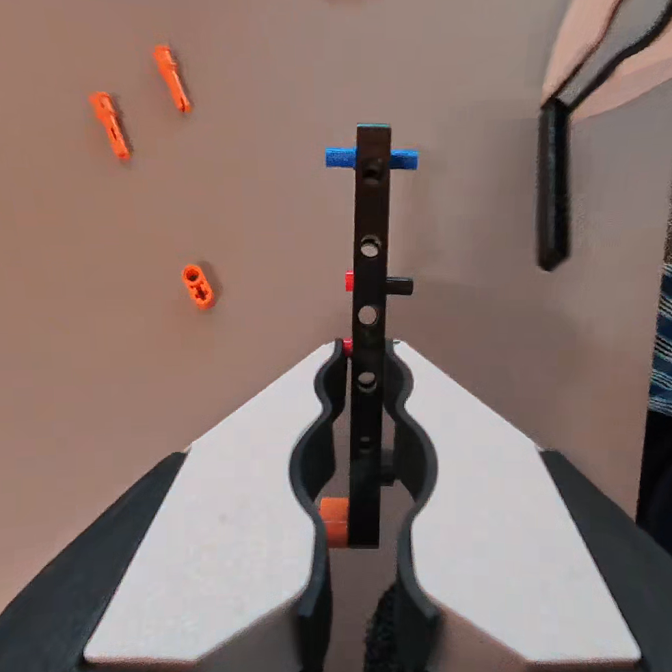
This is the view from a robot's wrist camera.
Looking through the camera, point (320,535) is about 3.0 inches away.
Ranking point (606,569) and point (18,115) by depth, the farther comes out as point (18,115).
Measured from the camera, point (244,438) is 3.8 inches away.
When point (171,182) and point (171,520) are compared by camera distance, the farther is point (171,182).
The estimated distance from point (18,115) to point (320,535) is 8.6 inches.
